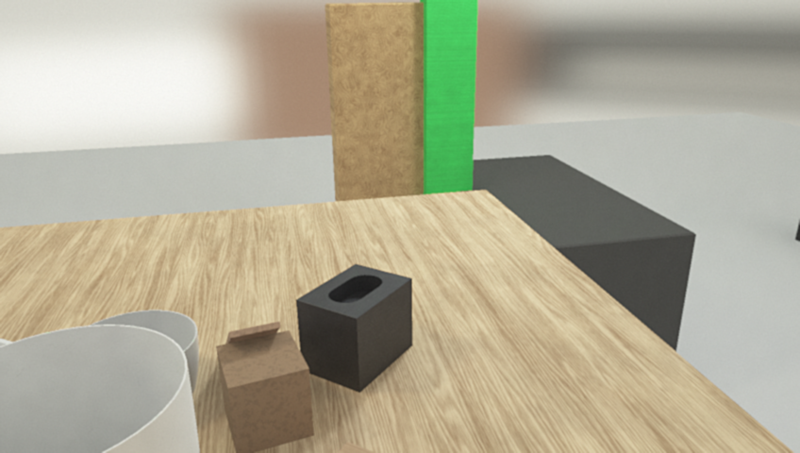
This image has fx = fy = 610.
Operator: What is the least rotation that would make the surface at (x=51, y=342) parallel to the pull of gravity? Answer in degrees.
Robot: 0 degrees
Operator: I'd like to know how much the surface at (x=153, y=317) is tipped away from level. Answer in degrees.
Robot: 88 degrees
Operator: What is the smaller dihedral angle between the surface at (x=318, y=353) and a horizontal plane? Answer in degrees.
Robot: 90 degrees
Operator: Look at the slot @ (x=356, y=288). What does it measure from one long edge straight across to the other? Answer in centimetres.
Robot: 3.4cm
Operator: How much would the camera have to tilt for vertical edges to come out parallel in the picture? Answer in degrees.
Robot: 21 degrees
